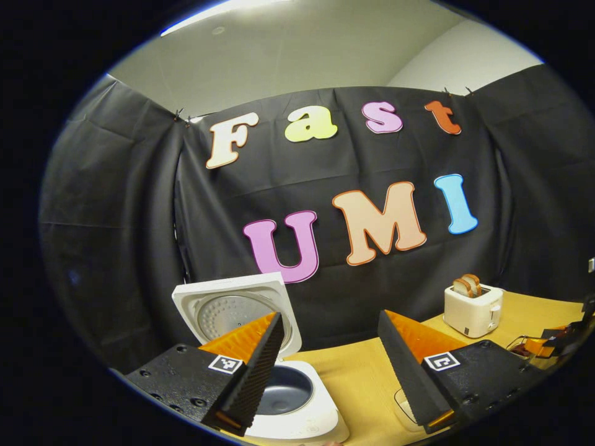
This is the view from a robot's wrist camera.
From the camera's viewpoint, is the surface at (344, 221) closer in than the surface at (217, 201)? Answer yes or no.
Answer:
yes
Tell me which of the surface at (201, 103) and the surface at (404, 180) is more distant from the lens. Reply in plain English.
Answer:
It's the surface at (201, 103).
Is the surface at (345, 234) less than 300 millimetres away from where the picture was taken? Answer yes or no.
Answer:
no
